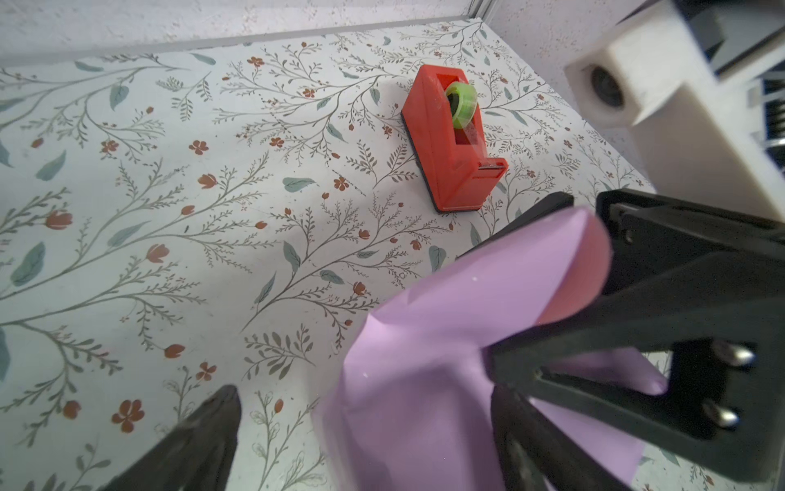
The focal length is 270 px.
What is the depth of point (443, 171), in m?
0.29
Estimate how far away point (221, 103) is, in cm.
29.2
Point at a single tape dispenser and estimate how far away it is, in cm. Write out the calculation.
Location: (454, 161)
Edges: (426, 64), (480, 208)
Span in pixels = sqrt((480 - 426)**2 + (208 - 64)**2) = 154 px
Physical span ~ 16.4 cm
Distance from the camera = focal length * physical span / span in pixels = 270 * 16.4 / 154 = 28.8 cm
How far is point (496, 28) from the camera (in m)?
0.61
